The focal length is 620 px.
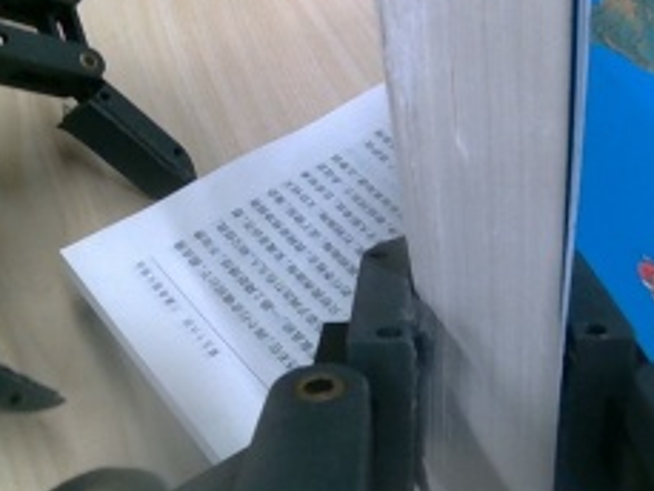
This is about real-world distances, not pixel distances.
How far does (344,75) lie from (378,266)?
18.0 centimetres

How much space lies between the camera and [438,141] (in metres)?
0.078

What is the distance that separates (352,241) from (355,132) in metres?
0.045

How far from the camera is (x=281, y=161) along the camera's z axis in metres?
0.218

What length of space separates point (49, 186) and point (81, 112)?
0.043 m

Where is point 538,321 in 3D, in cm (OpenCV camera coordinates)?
(2.7, 1.0, 7.6)

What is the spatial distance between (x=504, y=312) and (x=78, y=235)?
18.2 centimetres

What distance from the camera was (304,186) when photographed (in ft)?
0.699

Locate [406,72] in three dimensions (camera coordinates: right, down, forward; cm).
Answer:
(1.0, -2.2, 7.9)

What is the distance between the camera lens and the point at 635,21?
0.265 m

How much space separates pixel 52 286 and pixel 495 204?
179 mm

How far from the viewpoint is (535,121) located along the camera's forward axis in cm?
7.1

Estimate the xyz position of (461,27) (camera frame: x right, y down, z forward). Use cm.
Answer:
(1.6, -2.5, 7.1)

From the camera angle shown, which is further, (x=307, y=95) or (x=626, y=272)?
(x=307, y=95)

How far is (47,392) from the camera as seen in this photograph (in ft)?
0.565

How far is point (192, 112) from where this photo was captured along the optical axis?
0.250 meters

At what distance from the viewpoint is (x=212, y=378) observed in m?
0.182

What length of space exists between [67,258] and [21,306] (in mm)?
30

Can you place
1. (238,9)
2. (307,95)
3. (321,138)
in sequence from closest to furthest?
(321,138) < (307,95) < (238,9)

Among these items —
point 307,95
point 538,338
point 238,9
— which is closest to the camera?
point 538,338

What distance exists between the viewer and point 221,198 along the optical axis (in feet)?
0.690

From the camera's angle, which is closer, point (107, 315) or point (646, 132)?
point (107, 315)

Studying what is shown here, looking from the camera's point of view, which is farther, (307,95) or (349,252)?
(307,95)
